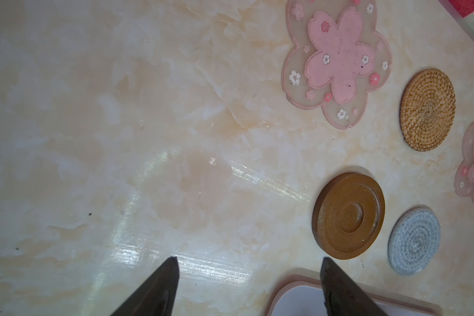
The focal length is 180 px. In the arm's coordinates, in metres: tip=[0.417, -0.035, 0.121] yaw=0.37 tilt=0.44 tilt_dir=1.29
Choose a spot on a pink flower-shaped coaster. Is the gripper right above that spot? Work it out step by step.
Pink flower-shaped coaster: at (338, 63)
Going straight down, the gripper lands at: (219, 199)
Gap right in the picture ≈ 0.142 m
Gap up in the picture ≈ 0.143 m
Picture right, in the arm's axes = (cos(yaw), sin(yaw)) = (cos(0.37), sin(0.37)) = (0.932, 0.362)
Picture up, in the arm's axes = (-sin(yaw), cos(yaw)) = (-0.362, 0.932)
Move = gap right · picture right + gap up · picture up = 0.142 · (0.932, 0.362) + 0.143 · (-0.362, 0.932) = (0.081, 0.185) m
Goal = tip + move = (0.417, -0.035) + (0.081, 0.185) = (0.498, 0.150) m
Distance to move = √(0.081² + 0.185²) = 0.202 m
Lined up (within 0.02 m)? 0.202 ≥ 0.02, so no
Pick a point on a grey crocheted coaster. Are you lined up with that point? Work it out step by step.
Grey crocheted coaster: at (414, 236)
Going straight down, the gripper lands at: (219, 199)
Gap right in the picture ≈ 0.302 m
Gap up in the picture ≈ -0.083 m
Picture right, in the arm's axes = (cos(yaw), sin(yaw)) = (cos(0.37), sin(0.37)) = (0.932, 0.362)
Picture up, in the arm's axes = (-sin(yaw), cos(yaw)) = (-0.362, 0.932)
Move = gap right · picture right + gap up · picture up = 0.302 · (0.932, 0.362) + (-0.083) · (-0.362, 0.932) = (0.312, 0.032) m
Goal = tip + move = (0.417, -0.035) + (0.312, 0.032) = (0.729, -0.003) m
Distance to move = √(0.312² + 0.032²) = 0.314 m
Lined up (within 0.02 m)? 0.314 ≥ 0.02, so no
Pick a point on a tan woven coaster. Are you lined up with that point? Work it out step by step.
Tan woven coaster: at (429, 99)
Going straight down, the gripper lands at: (219, 199)
Gap right in the picture ≈ 0.299 m
Gap up in the picture ≈ 0.111 m
Picture right, in the arm's axes = (cos(yaw), sin(yaw)) = (cos(0.37), sin(0.37)) = (0.932, 0.362)
Picture up, in the arm's axes = (-sin(yaw), cos(yaw)) = (-0.362, 0.932)
Move = gap right · picture right + gap up · picture up = 0.299 · (0.932, 0.362) + 0.111 · (-0.362, 0.932) = (0.238, 0.212) m
Goal = tip + move = (0.417, -0.035) + (0.238, 0.212) = (0.655, 0.177) m
Distance to move = √(0.238² + 0.212²) = 0.319 m
Lined up (within 0.02 m)? 0.319 ≥ 0.02, so no
